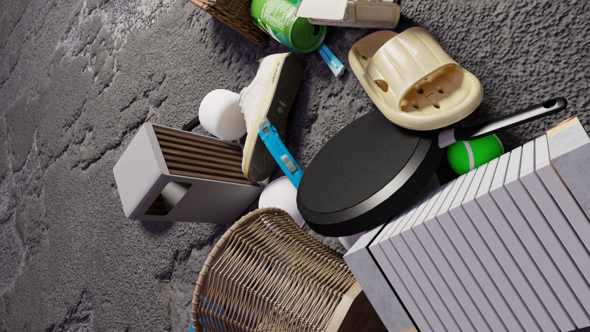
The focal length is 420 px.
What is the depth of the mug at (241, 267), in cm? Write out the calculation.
Edge pixels: (195, 286), (276, 286)
Physical size ≈ 14.7 cm
Size in pixels = 276 − 195 = 81 px
Distance from the camera = focal length × physical size / size in pixels = 420 × 14.7 / 81 = 76.2 cm
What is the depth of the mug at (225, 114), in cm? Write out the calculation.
Edge pixels: (222, 89), (222, 139)
Physical size ≈ 10.1 cm
Size in pixels = 139 − 89 = 50 px
Distance from the camera = focal length × physical size / size in pixels = 420 × 10.1 / 50 = 84.8 cm
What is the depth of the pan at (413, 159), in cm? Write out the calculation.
Edge pixels: (334, 236), (556, 98)
Physical size ≈ 33.3 cm
Size in pixels = √((556 − 334)² + (236 − 98)²) = 261 px
Distance from the camera = focal length × physical size / size in pixels = 420 × 33.3 / 261 = 53.6 cm
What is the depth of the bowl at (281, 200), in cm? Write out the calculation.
Edge pixels: (258, 201), (305, 222)
Physical size ≈ 9.1 cm
Size in pixels = √((305 − 258)² + (222 − 201)²) = 51 px
Distance from the camera = focal length × physical size / size in pixels = 420 × 9.1 / 51 = 74.9 cm
